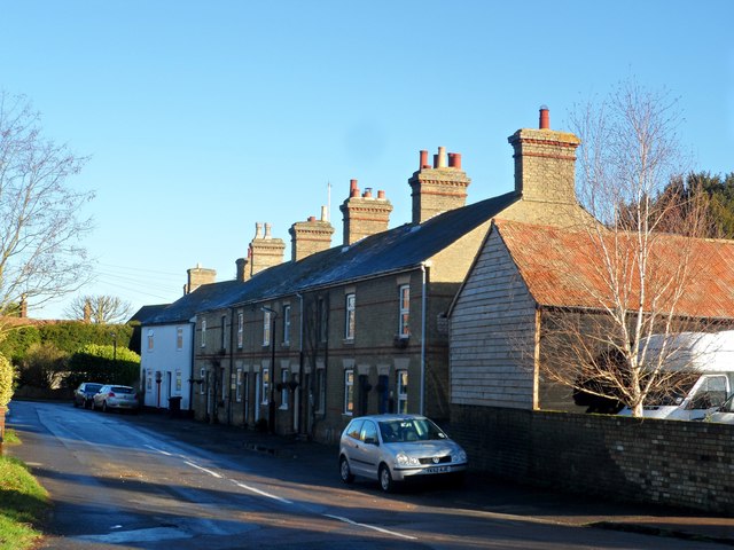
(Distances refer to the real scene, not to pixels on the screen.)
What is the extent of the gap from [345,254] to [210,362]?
15.6m

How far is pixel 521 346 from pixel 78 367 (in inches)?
2277

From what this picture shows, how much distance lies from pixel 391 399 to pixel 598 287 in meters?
9.73

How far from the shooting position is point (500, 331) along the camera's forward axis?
887 inches

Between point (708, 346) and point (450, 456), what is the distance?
18.7 feet

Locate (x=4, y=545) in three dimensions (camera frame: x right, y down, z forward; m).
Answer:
(-4.20, 3.14, 10.86)

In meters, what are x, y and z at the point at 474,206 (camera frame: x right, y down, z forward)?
(3.63, -2.31, 31.75)

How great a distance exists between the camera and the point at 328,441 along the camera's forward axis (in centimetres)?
3344

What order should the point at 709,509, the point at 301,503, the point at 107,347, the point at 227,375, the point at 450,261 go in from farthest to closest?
the point at 107,347 → the point at 227,375 → the point at 450,261 → the point at 301,503 → the point at 709,509

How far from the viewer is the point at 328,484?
21562 millimetres

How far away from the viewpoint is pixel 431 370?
26.6 meters

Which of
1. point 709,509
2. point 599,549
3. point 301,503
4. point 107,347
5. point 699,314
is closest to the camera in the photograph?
point 599,549

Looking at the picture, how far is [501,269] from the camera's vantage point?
22594 mm

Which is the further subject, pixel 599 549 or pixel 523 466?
pixel 523 466

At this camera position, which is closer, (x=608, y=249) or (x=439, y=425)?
(x=608, y=249)

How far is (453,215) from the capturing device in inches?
1268

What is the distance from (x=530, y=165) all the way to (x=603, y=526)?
15.1 m

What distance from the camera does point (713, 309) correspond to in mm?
22562

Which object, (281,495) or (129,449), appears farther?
(129,449)

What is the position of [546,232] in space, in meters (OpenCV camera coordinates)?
(4.47, -1.07, 23.38)

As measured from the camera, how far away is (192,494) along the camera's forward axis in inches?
740

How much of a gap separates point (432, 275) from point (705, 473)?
504 inches

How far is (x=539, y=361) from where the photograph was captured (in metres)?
20.8
